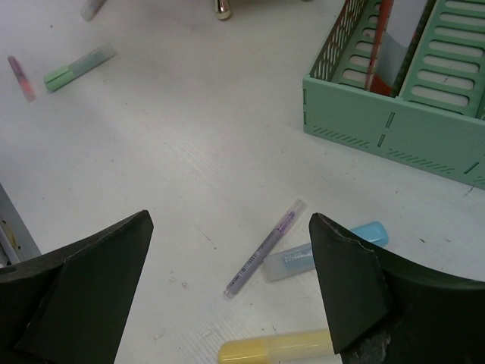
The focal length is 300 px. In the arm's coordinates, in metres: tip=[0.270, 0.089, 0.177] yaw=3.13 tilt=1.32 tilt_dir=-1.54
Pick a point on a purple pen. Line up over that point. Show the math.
Purple pen: at (265, 248)
Going straight down, the gripper lands at: (264, 270)
Gap right in the image: about 0.002 m
Gap up in the image: about 0.020 m
Image right, in the arm's axes = (cos(yaw), sin(yaw)) = (cos(3.13), sin(3.13)) = (-1.000, 0.012)
Image up, in the arm's axes = (-sin(yaw), cos(yaw)) = (-0.012, -1.000)
Move = gap right * image right + gap up * image up = 0.002 * (-1.000, 0.012) + 0.020 * (-0.012, -1.000) = (-0.002, -0.020) m
Target = tip + move = (0.270, 0.089) + (-0.002, -0.020) = (0.268, 0.069) m
Length of the move = sqrt((-0.002)^2 + (-0.020)^2) = 0.02010 m
Already lined up (within 0.02 m)? 0.02010 >= 0.02, so no
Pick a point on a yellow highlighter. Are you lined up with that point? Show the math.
Yellow highlighter: at (276, 349)
Going straight down, the gripper lands at: (264, 270)
Gap right in the image: about 0.011 m
Gap up in the image: about -0.068 m
Image right, in the arm's axes = (cos(yaw), sin(yaw)) = (cos(3.13), sin(3.13)) = (-1.000, 0.012)
Image up, in the arm's axes = (-sin(yaw), cos(yaw)) = (-0.012, -1.000)
Move = gap right * image right + gap up * image up = 0.011 * (-1.000, 0.012) + (-0.068) * (-0.012, -1.000) = (-0.010, 0.068) m
Target = tip + move = (0.270, 0.089) + (-0.010, 0.068) = (0.260, 0.157) m
Length of the move = sqrt((-0.010)^2 + 0.068^2) = 0.069 m
Lined up (within 0.02 m)? 0.069 >= 0.02, so no
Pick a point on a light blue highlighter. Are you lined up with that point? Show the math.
Light blue highlighter: at (294, 261)
Going straight down, the gripper lands at: (264, 270)
Gap right in the image: about 0.030 m
Gap up in the image: about 0.005 m
Image right, in the arm's axes = (cos(yaw), sin(yaw)) = (cos(3.13), sin(3.13)) = (-1.000, 0.012)
Image up, in the arm's axes = (-sin(yaw), cos(yaw)) = (-0.012, -1.000)
Move = gap right * image right + gap up * image up = 0.030 * (-1.000, 0.012) + 0.005 * (-0.012, -1.000) = (-0.030, -0.005) m
Target = tip + move = (0.270, 0.089) + (-0.030, -0.005) = (0.240, 0.084) m
Length of the move = sqrt((-0.030)^2 + (-0.005)^2) = 0.030 m
Lined up (within 0.02 m)? 0.030 >= 0.02, so no
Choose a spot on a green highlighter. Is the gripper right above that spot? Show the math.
Green highlighter: at (79, 67)
Going straight down, the gripper lands at: (264, 270)
Gap right in the image: about -0.273 m
Gap up in the image: about 0.305 m
Image right, in the arm's axes = (cos(yaw), sin(yaw)) = (cos(3.13), sin(3.13)) = (-1.000, 0.012)
Image up, in the arm's axes = (-sin(yaw), cos(yaw)) = (-0.012, -1.000)
Move = gap right * image right + gap up * image up = -0.273 * (-1.000, 0.012) + 0.305 * (-0.012, -1.000) = (0.269, -0.308) m
Target = tip + move = (0.270, 0.089) + (0.269, -0.308) = (0.539, -0.219) m
Length of the move = sqrt(0.269^2 + (-0.308)^2) = 0.409 m
Lined up (within 0.02 m)? 0.409 >= 0.02, so no
